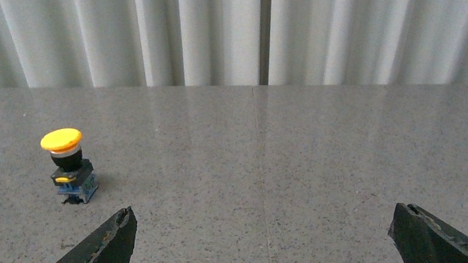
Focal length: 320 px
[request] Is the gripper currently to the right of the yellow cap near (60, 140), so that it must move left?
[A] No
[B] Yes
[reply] [B] Yes
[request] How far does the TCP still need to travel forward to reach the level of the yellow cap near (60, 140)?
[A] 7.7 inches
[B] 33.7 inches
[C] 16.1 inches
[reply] [A] 7.7 inches
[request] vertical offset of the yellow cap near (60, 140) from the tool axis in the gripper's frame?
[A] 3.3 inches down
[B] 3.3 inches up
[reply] [A] 3.3 inches down
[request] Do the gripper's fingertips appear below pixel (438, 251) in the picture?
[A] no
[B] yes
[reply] [A] no
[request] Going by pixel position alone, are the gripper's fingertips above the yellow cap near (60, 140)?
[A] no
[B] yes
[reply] [A] no
